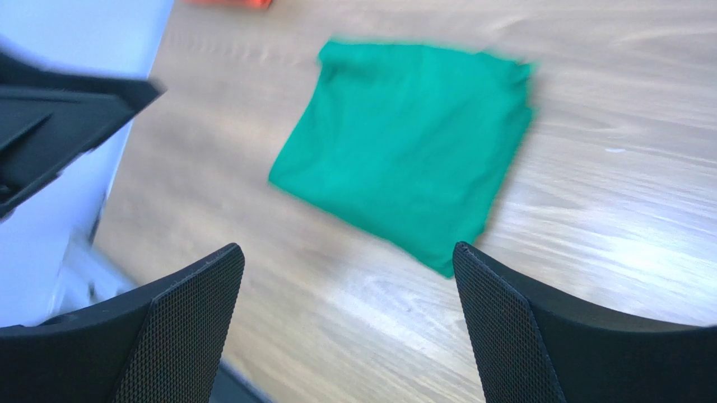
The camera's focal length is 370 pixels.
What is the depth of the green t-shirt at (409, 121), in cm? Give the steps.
Physical span: about 19.4 cm
Opposite edges: (361, 229), (443, 47)
Span in the image = sqrt((443 - 361)^2 + (229 - 47)^2) = 200 px
Depth = focal length * physical span / span in the image = 370 * 19.4 / 200 = 35.9 cm
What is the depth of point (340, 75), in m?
0.407
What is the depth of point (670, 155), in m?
0.283
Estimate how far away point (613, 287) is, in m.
0.290
